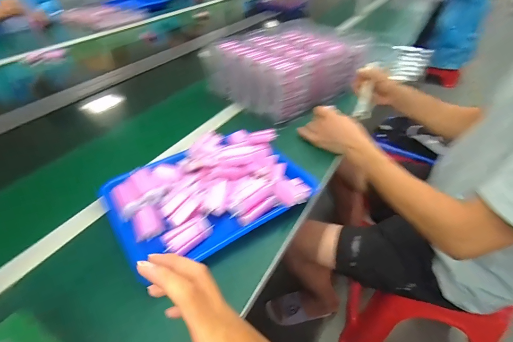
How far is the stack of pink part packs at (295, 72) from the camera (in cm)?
81.2
